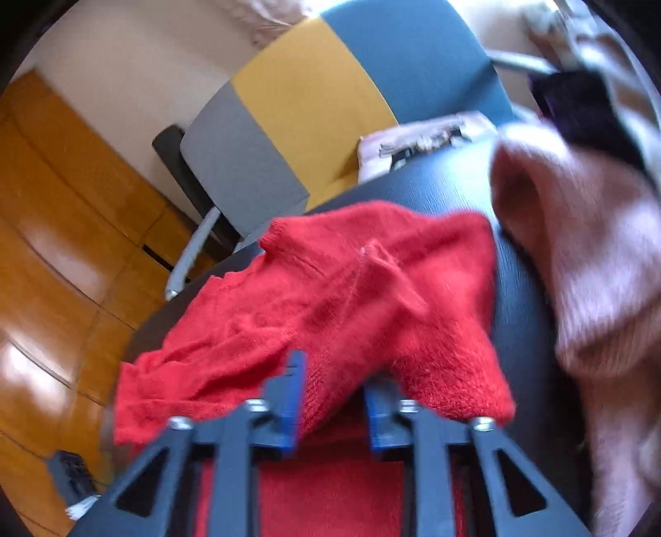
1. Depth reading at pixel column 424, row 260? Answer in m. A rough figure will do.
0.14 m
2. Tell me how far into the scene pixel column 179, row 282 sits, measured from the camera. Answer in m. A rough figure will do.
0.76 m
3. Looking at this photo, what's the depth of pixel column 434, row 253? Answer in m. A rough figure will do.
0.14 m
